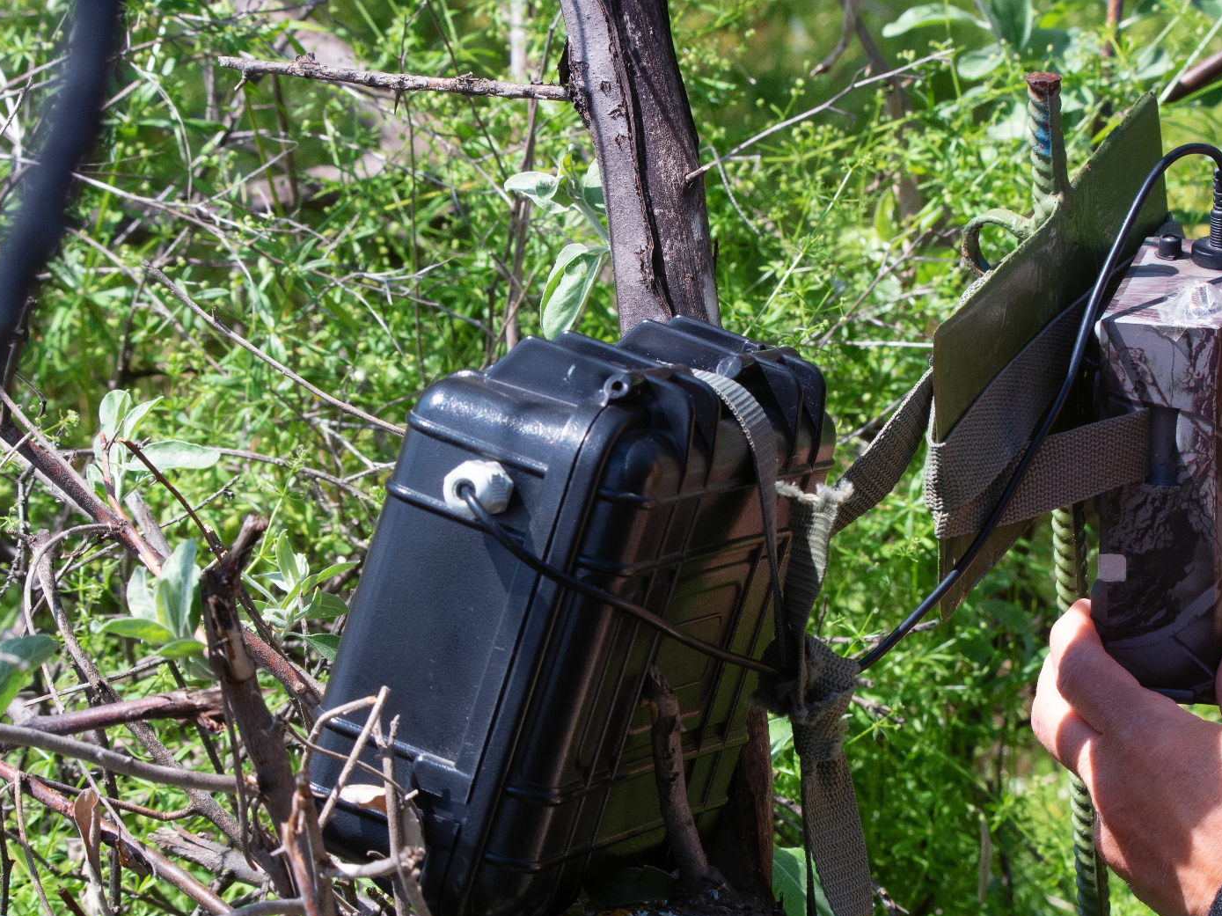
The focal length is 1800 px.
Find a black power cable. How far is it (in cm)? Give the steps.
Position in the image: (1075, 358)
Edge pixels: (869, 664), (1212, 147)
Size in pixels = √((1212 - 869)² + (664 - 147)²) = 620 px
Physical size ≈ 26.5 cm
Distance = focal length × physical size / size in pixels = 1800 × 26.5 / 620 = 76.9 cm
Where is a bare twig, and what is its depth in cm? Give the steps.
Position in the image: (398, 80)
Edge pixels: (218, 62), (570, 94)
Size in pixels = √((570 - 218)² + (94 - 62)²) = 353 px
Physical size ≈ 16.1 cm
Distance = focal length × physical size / size in pixels = 1800 × 16.1 / 353 = 82.1 cm
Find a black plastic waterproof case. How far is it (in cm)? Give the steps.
Position in the image: (544, 645)
Edge pixels: (433, 904), (691, 323)
Size in pixels = √((691 - 433)² + (904 - 323)²) = 636 px
Physical size ≈ 24.3 cm
Distance = focal length × physical size / size in pixels = 1800 × 24.3 / 636 = 68.8 cm
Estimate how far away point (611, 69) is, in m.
0.848
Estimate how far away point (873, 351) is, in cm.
110.4
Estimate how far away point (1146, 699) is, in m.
0.774
